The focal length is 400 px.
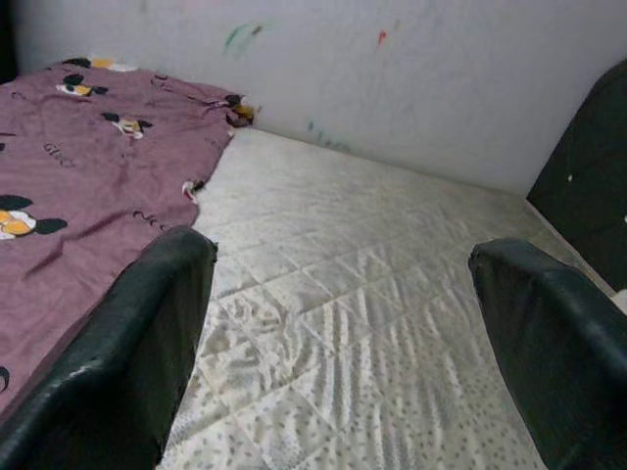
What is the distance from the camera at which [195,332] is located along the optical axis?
0.09 meters

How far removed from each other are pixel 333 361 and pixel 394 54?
40.28 inches

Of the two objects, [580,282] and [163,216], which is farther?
[163,216]

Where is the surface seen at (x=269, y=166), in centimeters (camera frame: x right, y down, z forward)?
(-12.4, -18.3, 113.9)

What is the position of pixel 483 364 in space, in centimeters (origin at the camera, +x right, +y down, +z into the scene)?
(29.8, 23.5, 69.7)

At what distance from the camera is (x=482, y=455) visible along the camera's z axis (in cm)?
54.5

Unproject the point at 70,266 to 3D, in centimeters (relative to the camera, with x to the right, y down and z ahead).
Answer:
(-37.0, 5.4, 60.5)

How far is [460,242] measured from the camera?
1.06 meters

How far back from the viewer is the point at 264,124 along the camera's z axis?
1379mm

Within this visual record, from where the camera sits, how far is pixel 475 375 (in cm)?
66.9

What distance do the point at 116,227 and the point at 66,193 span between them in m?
0.15

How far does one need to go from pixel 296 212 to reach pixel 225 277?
0.30 m

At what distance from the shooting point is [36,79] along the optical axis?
1.12m

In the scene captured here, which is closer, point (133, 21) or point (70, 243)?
point (70, 243)

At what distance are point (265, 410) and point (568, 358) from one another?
509 mm

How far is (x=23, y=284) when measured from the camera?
55.8 cm

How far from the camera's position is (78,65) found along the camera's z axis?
122.9 centimetres

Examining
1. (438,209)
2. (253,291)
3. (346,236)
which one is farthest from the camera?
(438,209)

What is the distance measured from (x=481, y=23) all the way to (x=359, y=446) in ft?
4.04

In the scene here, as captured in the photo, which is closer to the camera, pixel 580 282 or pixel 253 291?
pixel 580 282

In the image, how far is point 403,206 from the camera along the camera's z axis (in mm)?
1158

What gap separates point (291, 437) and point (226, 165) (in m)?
0.75

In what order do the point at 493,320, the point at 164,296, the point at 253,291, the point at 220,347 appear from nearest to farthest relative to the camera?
1. the point at 164,296
2. the point at 493,320
3. the point at 220,347
4. the point at 253,291
